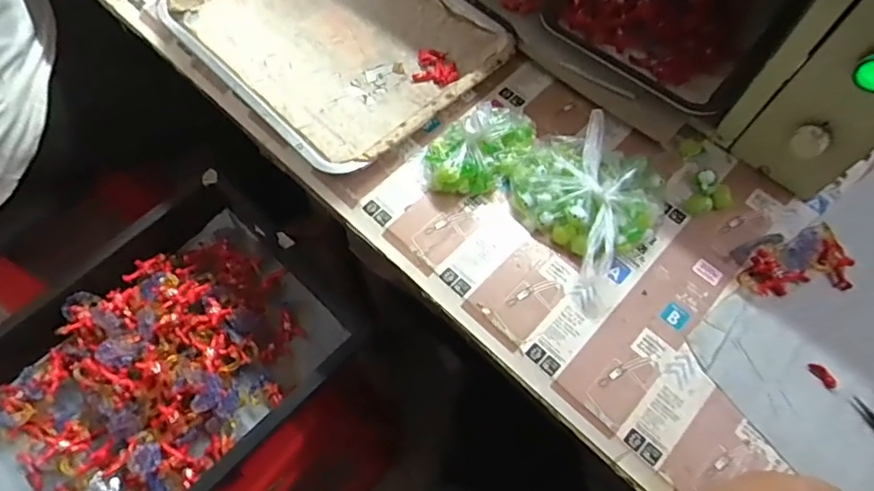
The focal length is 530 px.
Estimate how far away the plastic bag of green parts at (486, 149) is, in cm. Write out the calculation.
Endpoints: (518, 110), (436, 192)
Physical span ≈ 10.7 cm
Apparent span = sqrt((518 - 436)^2 + (192 - 110)^2) = 116 px
Distance from the camera = focal length * physical span / apparent span = 530 * 10.7 / 116 = 48.9 cm
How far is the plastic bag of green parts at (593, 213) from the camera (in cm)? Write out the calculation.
Endpoints: (510, 168), (605, 306)
Physical span ≈ 15.0 cm
Apparent span = sqrt((605 - 510)^2 + (306 - 168)^2) = 168 px
Distance from the camera = focal length * physical span / apparent span = 530 * 15.0 / 168 = 47.3 cm
